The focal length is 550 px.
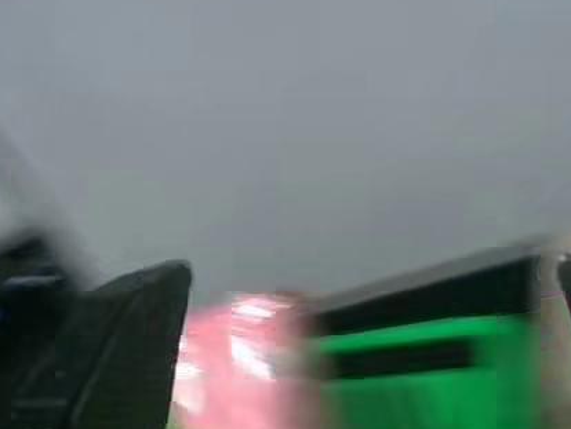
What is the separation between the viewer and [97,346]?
0.07 meters

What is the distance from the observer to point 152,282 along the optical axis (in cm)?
8.8

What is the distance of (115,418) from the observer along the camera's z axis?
2.67 inches

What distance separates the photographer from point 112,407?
0.221 ft

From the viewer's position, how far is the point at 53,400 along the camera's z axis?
0.06 m

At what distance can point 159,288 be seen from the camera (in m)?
0.09

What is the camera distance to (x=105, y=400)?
0.216 feet

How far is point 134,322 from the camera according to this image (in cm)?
7.7
